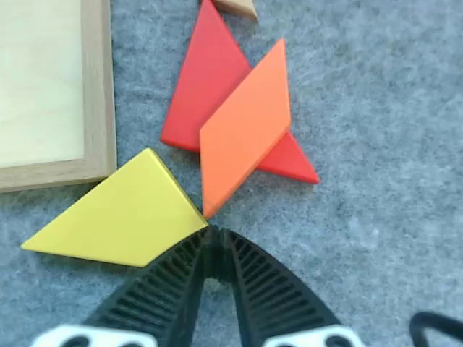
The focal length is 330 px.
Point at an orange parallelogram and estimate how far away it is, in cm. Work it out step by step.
Pixel: (244, 130)
Endpoints: (220, 106), (270, 151)
Apparent span = √((270 - 220)² + (151 - 106)²) = 67 px
True span ≈ 2.7 cm
Depth = focal length × true span / apparent span = 330 × 2.7 / 67 = 13.3 cm
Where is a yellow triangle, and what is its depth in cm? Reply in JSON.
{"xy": [126, 217], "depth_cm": 13.3}
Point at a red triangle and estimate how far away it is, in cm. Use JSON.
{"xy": [206, 79], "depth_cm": 13.9}
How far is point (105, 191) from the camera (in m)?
0.136
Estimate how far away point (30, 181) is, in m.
0.141
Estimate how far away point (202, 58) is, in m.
0.141
